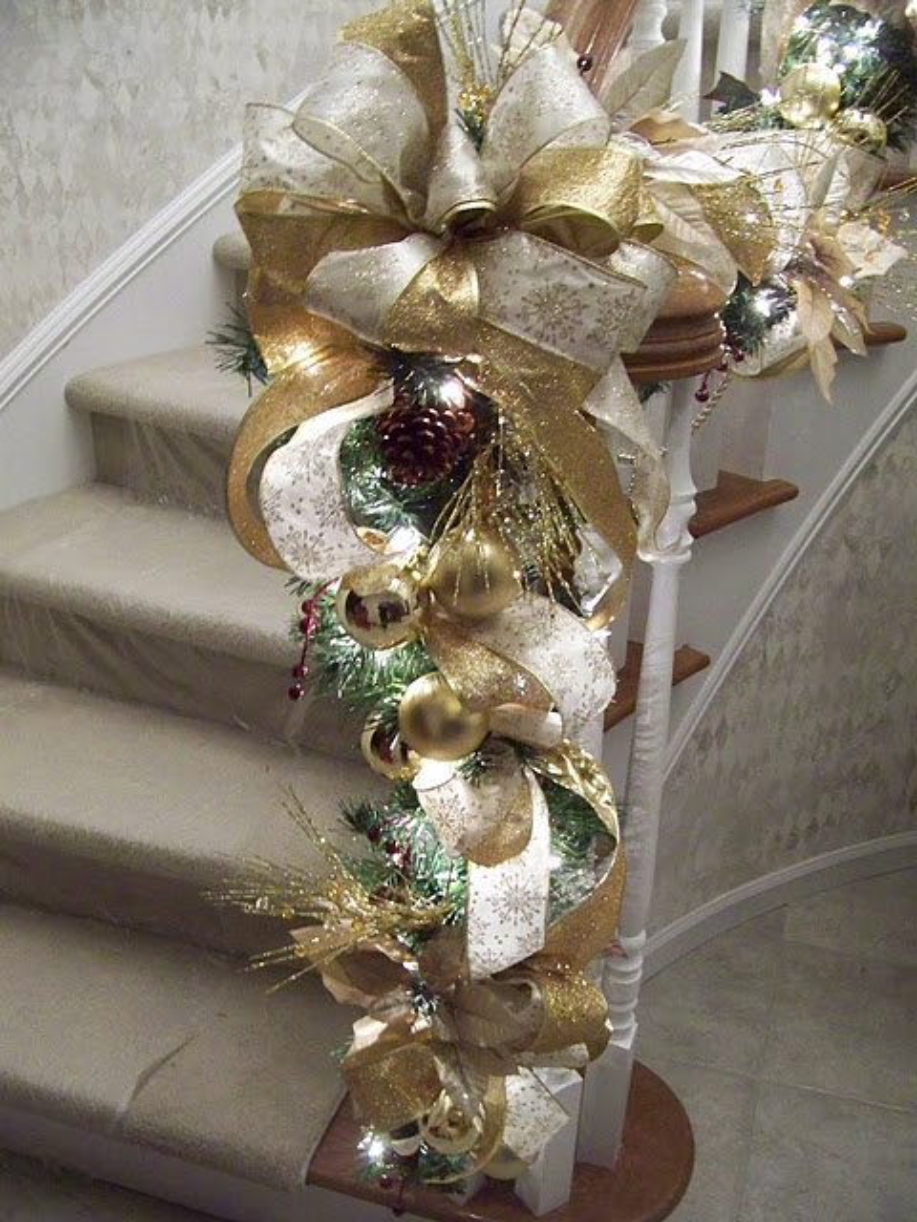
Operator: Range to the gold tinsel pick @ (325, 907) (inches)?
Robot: 76.2 in
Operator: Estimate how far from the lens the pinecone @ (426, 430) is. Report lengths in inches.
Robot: 62.7 in
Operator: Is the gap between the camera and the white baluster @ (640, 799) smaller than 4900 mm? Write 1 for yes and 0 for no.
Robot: 1
